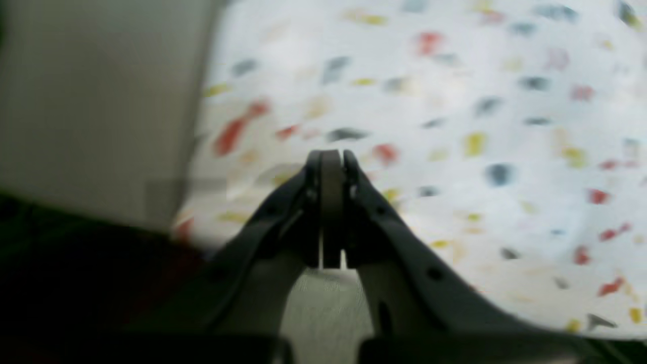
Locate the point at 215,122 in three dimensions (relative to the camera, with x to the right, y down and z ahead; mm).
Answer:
(-62, -34, 150)

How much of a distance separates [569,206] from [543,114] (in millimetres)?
56

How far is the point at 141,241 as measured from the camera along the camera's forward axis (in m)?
0.17

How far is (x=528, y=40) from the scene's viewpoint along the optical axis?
0.467ft

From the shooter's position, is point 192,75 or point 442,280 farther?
point 192,75

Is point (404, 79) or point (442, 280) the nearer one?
point (442, 280)

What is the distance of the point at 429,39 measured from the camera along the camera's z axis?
145 millimetres

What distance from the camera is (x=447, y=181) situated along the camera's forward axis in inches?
6.13

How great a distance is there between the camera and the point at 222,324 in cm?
5.3

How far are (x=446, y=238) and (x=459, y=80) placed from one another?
0.290ft

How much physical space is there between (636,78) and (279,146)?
195 millimetres

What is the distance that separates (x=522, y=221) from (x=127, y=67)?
0.24 m

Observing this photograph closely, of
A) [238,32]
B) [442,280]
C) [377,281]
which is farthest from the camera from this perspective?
[238,32]

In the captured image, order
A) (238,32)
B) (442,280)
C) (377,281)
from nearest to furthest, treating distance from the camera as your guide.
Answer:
(442,280)
(377,281)
(238,32)

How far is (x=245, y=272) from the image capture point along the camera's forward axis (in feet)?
0.21

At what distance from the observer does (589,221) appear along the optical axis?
0.16 metres

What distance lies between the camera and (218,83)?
0.15 meters

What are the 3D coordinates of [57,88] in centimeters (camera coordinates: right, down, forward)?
(-15.8, -5.6, 15.7)

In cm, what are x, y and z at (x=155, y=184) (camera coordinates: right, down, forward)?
(-10.3, 0.0, 16.2)

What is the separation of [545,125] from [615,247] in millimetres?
87

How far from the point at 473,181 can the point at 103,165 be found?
0.22 meters

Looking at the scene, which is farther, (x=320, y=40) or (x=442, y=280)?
(x=320, y=40)

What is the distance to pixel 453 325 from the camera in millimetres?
51
